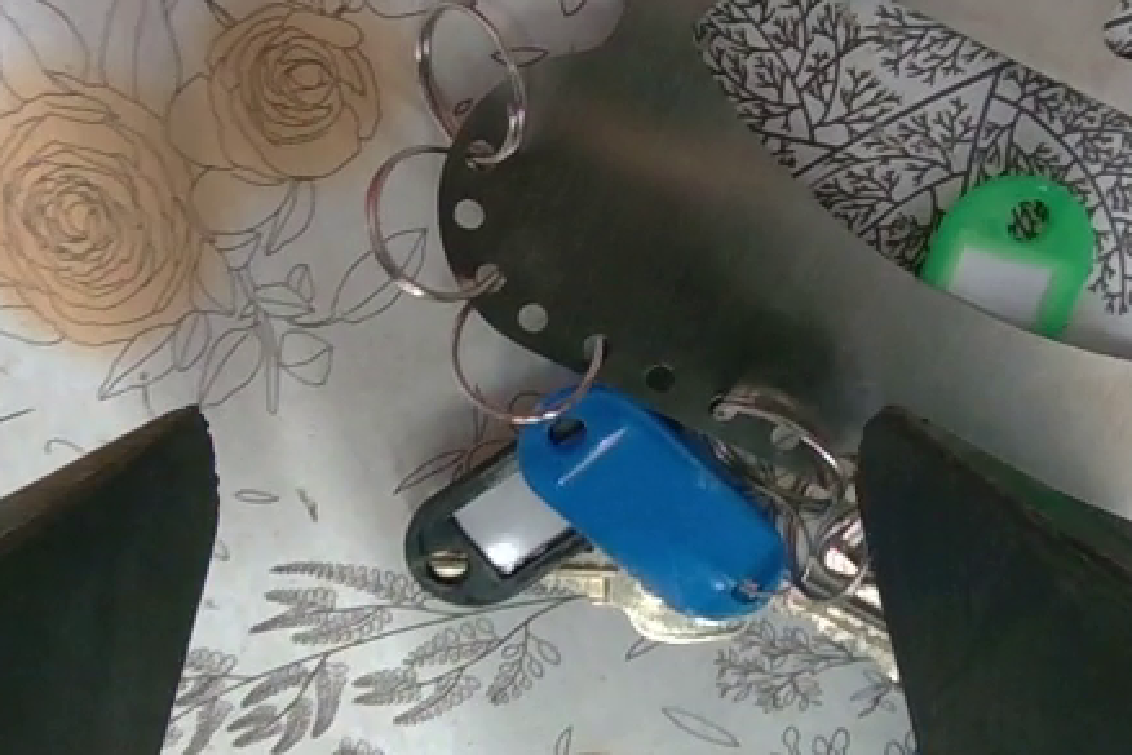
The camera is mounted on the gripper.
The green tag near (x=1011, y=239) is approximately 2.1 centimetres in width.
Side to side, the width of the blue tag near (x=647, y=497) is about 2.3 centimetres.
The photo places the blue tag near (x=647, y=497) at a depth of 16.7 centimetres.
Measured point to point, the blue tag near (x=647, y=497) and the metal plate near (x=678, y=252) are 3.7 centimetres apart.
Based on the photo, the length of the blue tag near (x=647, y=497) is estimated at 4.4 centimetres.
